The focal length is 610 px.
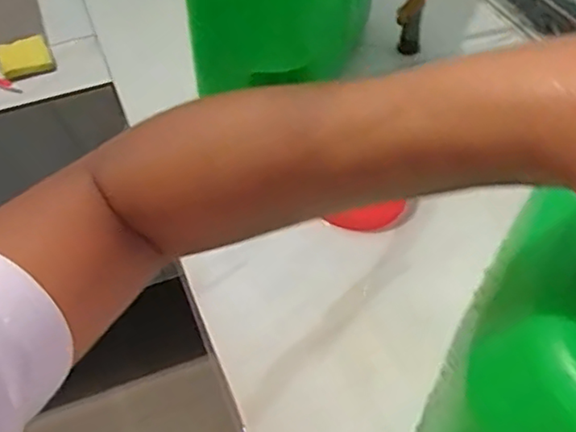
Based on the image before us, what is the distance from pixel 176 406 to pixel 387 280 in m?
1.05

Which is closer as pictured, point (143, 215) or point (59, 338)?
point (59, 338)

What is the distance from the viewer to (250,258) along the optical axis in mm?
676

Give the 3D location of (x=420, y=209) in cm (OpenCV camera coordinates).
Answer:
(14.8, -0.7, 69.5)

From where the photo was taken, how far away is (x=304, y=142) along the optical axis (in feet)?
0.66

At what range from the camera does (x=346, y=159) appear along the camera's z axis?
0.625 feet

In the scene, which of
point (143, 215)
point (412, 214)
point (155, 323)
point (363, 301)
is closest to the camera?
point (143, 215)

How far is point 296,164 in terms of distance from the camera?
204 mm

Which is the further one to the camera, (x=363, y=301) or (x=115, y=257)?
(x=363, y=301)

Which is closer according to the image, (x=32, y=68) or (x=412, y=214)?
(x=412, y=214)

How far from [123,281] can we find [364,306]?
1.294ft

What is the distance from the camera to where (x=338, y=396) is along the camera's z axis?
1.964 ft

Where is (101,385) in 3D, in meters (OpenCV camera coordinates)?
(-0.445, 0.406, 1.431)

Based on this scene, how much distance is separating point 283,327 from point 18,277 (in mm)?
418

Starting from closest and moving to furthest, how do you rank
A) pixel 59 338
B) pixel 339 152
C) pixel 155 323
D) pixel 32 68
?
pixel 339 152, pixel 59 338, pixel 32 68, pixel 155 323

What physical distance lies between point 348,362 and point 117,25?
92.7 centimetres

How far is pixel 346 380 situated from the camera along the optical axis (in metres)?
0.61

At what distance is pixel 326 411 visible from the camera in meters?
0.59

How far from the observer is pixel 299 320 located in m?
0.62

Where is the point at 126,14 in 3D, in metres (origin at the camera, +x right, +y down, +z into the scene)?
(-0.328, -0.410, 1.218)

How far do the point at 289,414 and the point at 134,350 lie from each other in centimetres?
86.8

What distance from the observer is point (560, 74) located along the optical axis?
0.15 meters

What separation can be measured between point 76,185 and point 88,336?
2.60 inches
